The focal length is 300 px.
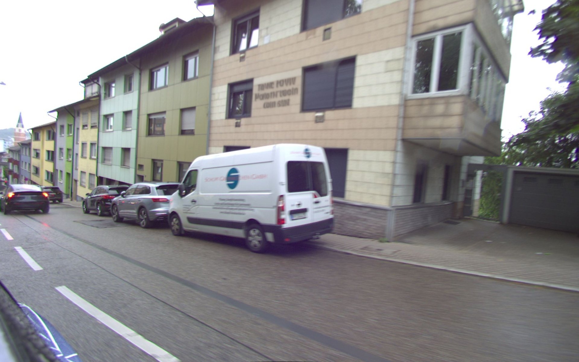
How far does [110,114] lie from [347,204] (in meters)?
22.5

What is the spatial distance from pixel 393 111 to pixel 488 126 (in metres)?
3.34

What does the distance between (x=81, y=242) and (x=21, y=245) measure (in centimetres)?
133

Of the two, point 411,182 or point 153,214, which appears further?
point 153,214

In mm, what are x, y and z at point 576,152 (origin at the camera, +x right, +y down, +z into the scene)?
(16400, -1501, 16928)

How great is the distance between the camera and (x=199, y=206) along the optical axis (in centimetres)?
833

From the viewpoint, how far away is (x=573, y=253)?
7229mm

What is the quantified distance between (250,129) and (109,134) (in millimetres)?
17378

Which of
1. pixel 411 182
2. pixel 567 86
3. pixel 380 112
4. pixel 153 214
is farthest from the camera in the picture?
pixel 153 214

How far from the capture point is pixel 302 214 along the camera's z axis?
21.8ft

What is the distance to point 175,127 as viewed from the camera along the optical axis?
54.5 ft

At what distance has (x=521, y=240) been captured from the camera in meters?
9.10

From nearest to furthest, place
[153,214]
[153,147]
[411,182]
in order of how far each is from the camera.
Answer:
[411,182] → [153,214] → [153,147]

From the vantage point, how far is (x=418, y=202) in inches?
385

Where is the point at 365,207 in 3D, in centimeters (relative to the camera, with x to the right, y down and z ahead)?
(229, 78, 854)

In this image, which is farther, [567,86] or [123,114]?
[123,114]

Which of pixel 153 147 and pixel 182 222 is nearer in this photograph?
pixel 182 222

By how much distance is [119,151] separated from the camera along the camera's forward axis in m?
22.5

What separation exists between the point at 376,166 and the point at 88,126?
1171 inches

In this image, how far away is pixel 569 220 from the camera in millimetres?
10900

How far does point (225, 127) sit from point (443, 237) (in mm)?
9444

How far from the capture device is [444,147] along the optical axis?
9.67 meters

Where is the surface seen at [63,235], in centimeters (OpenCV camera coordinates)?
(-690, 167, 935)
